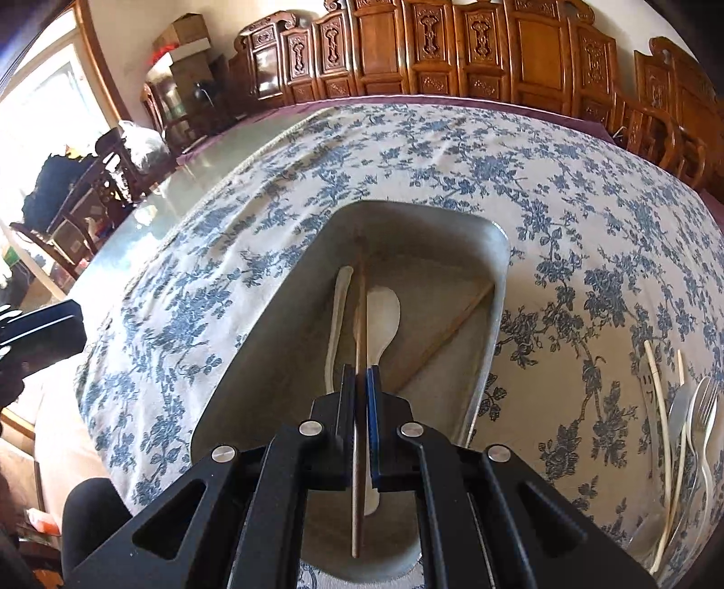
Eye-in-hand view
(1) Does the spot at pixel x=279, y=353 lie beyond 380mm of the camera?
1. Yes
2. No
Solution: 2
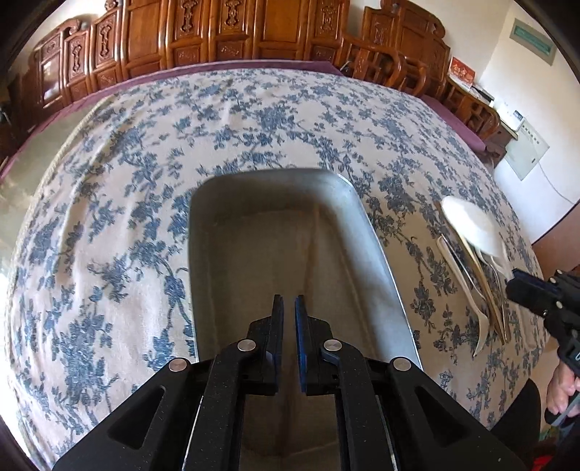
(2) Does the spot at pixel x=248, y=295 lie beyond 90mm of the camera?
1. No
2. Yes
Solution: 2
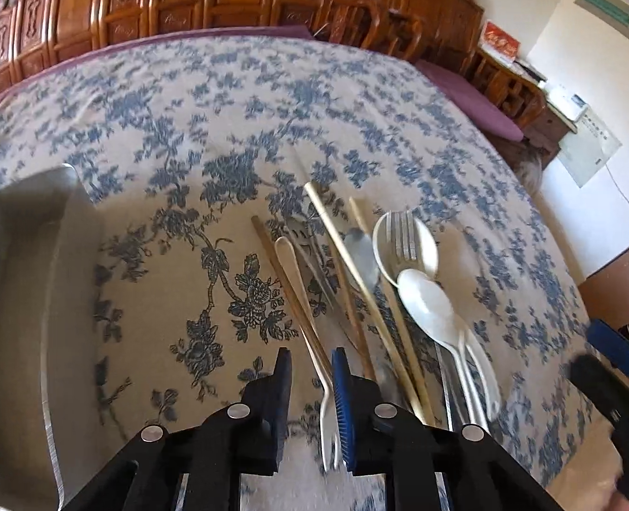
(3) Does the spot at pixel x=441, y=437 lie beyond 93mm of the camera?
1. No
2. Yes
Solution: 1
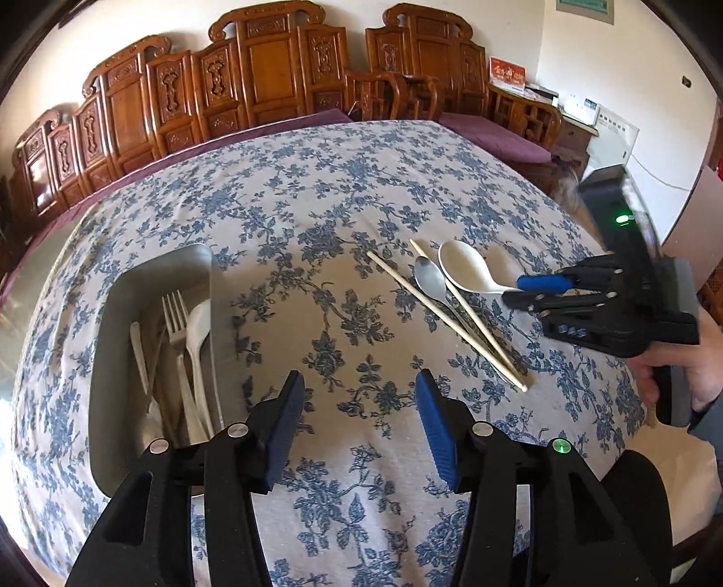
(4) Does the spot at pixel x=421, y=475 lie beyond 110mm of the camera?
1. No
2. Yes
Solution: 2
